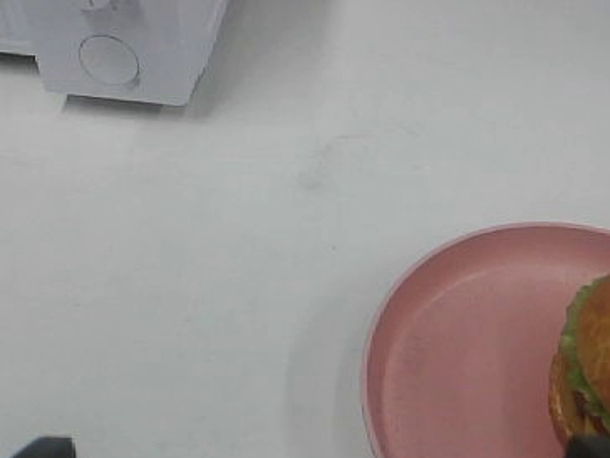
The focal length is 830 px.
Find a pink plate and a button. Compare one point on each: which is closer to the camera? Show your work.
Pink plate: at (461, 346), depth ~ 41.7 cm
Button: at (111, 64), depth ~ 50.4 cm
Depths: 41.7 < 50.4
Answer: pink plate
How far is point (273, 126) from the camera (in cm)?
53.6
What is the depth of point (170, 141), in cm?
52.4
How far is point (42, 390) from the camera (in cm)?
40.5
